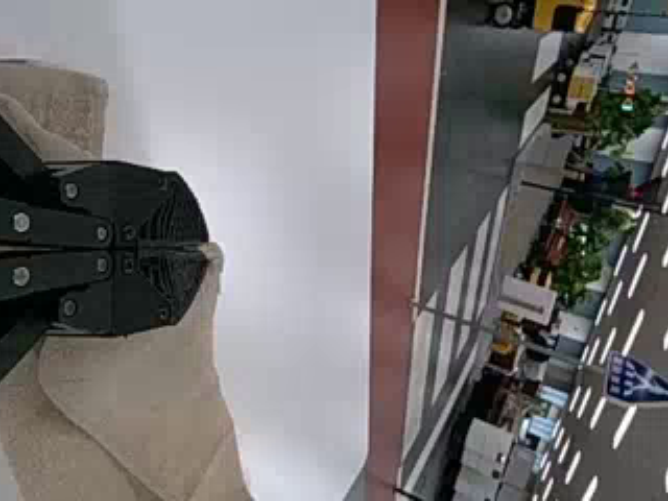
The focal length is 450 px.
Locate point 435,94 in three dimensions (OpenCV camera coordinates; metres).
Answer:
(0.689, -1.053, 3.014)

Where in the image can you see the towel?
(151, 408)

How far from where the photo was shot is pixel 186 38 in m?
0.337

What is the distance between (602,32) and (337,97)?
15.006 meters

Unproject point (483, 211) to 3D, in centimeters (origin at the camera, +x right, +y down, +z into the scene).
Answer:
(183.1, -47.3, 543.0)

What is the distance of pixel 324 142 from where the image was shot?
1.738 ft

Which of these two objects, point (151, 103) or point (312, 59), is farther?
point (312, 59)

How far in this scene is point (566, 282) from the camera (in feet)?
32.368

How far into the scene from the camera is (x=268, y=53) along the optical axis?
1.347 feet

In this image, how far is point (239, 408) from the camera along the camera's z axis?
539 mm

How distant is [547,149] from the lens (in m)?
8.487

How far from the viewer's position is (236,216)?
17.38 inches

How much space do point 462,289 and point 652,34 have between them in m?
11.720

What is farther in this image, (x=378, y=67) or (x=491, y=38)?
(x=491, y=38)

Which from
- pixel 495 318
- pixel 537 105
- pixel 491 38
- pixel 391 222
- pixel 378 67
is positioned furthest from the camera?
pixel 495 318

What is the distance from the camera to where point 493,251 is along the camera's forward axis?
22.178 ft

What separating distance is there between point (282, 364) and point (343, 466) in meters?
0.439

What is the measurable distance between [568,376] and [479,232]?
778.6 centimetres
